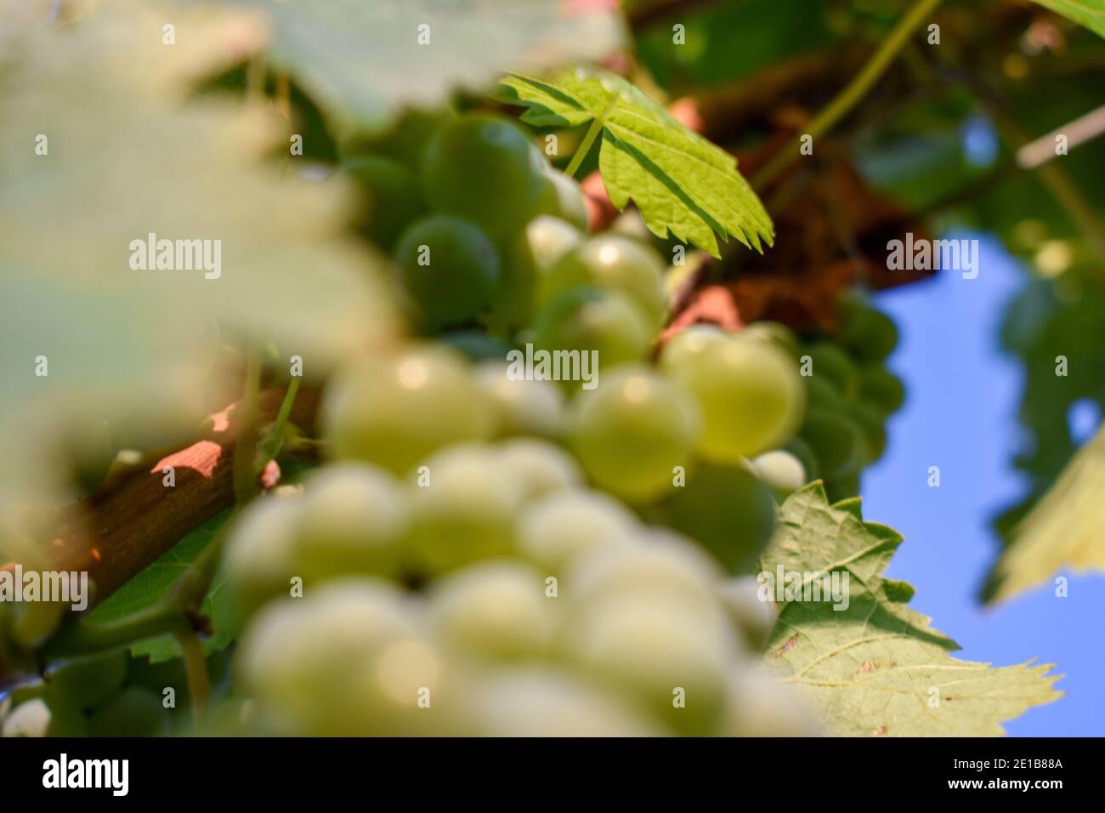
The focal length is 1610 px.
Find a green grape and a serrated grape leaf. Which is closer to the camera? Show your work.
Green grape: pixel (343, 662), depth ~ 16.4 cm
Serrated grape leaf: pixel (880, 637), depth ~ 26.2 cm
Compare the depths: 16.4 < 26.2
Closer: green grape
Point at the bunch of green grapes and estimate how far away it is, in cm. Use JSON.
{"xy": [847, 397], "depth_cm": 35.3}
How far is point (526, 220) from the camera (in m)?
0.235
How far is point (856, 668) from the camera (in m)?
0.257
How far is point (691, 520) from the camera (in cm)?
20.5
